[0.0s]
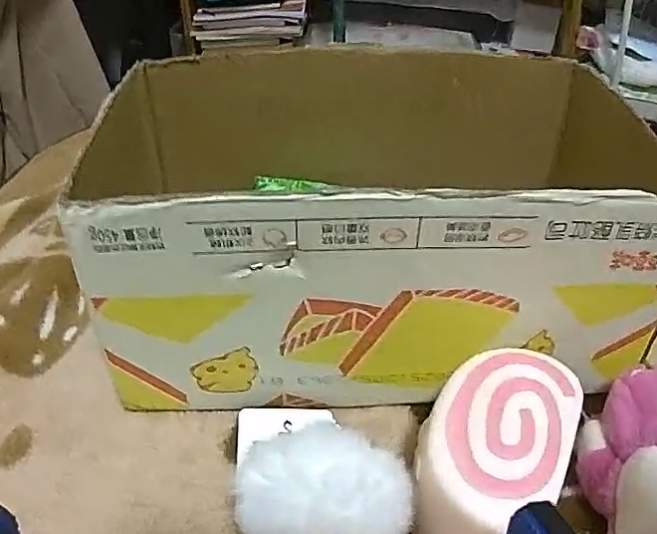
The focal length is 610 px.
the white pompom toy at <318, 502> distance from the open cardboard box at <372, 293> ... 7.7 cm
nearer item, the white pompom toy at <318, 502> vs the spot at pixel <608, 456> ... the white pompom toy at <318, 502>
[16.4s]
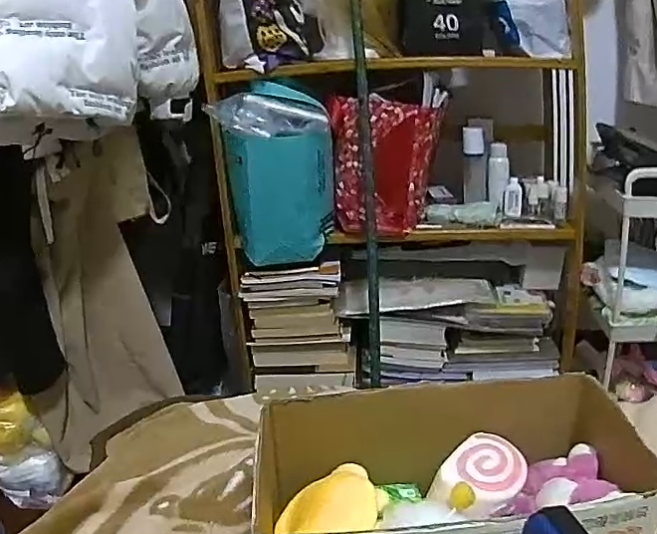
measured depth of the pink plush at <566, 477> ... 39.0 cm
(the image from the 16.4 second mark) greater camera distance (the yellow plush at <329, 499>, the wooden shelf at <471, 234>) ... the wooden shelf
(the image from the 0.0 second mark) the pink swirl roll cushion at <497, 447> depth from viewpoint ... 19.8 cm
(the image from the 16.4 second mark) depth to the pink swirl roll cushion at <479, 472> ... 38.0 cm
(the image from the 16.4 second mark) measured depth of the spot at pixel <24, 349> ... 98.1 cm
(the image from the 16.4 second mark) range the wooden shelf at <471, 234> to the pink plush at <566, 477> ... 79.4 cm
